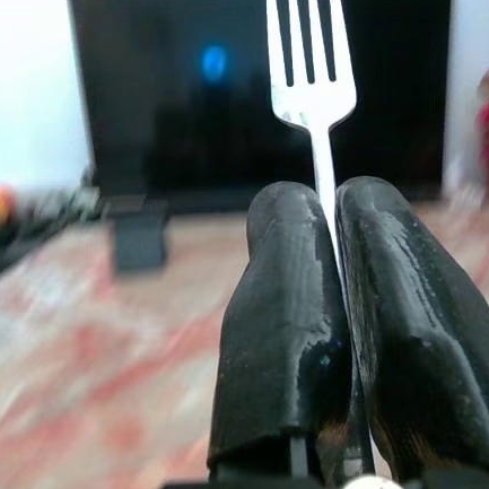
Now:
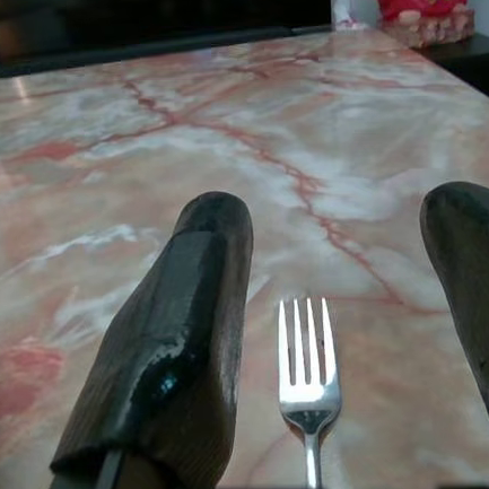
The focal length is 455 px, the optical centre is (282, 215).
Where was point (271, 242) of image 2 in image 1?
out of view
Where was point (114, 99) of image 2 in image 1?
hidden
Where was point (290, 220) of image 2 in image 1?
out of view
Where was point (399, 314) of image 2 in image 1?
out of view
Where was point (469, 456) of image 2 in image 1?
out of view
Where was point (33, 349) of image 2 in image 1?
out of view
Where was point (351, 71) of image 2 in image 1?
out of view
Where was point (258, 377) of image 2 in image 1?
out of view
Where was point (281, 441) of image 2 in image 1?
out of view
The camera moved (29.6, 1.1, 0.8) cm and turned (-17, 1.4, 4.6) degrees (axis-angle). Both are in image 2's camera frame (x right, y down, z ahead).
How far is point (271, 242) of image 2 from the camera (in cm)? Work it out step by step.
Match in image 1: out of view, so can't triangulate
Estimated depth: about 26.8 cm
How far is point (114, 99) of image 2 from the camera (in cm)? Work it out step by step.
Match in image 1: hidden, so can't triangulate
Estimated depth: about 55.6 cm
